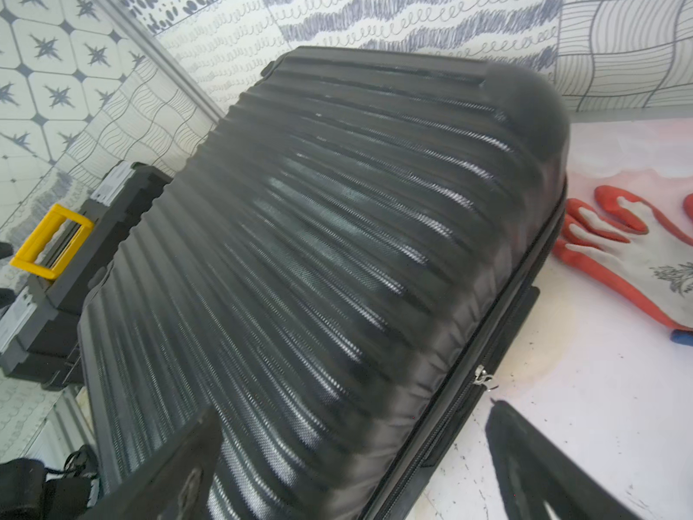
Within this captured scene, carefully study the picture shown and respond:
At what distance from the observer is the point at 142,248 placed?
0.980ft

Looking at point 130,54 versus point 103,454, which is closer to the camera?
point 103,454

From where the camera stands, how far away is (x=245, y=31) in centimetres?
53.8

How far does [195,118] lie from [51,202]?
1.213 ft

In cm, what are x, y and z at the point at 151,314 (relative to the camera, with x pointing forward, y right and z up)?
(24.2, -16.0, -4.2)

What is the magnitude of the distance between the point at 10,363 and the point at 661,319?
0.860 metres

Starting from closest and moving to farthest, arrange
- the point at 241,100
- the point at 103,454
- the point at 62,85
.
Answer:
the point at 103,454 < the point at 241,100 < the point at 62,85

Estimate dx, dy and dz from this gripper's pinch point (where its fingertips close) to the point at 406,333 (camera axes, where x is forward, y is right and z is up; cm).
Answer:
(5.9, 3.0, 1.3)

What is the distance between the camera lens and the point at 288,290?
0.183 meters

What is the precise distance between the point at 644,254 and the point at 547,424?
0.585 feet

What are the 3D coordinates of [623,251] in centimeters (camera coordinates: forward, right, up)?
(28.4, 27.4, 0.8)

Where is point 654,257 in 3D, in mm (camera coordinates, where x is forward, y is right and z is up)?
(274, 294, 2)

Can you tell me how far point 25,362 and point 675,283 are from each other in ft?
2.810

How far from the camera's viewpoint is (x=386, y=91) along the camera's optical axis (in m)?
0.219

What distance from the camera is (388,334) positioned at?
15.4 cm

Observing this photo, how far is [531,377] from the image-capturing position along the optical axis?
0.290 m

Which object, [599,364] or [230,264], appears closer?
[230,264]

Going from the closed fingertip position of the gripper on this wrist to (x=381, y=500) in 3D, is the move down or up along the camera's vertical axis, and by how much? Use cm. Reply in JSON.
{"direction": "down", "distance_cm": 9.9}

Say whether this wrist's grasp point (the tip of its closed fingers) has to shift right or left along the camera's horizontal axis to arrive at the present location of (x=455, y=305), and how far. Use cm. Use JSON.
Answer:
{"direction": "right", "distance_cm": 5.9}

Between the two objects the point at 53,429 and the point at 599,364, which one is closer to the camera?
the point at 599,364

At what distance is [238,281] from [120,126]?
2.356 feet

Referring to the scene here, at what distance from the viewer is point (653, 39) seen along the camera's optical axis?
11.97 inches

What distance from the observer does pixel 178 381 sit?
19.9cm

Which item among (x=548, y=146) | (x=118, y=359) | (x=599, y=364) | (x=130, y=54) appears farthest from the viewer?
(x=130, y=54)

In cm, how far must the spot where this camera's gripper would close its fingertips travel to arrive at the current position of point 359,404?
6.0

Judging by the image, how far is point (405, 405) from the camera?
0.538 feet

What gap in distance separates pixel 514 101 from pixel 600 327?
0.780ft
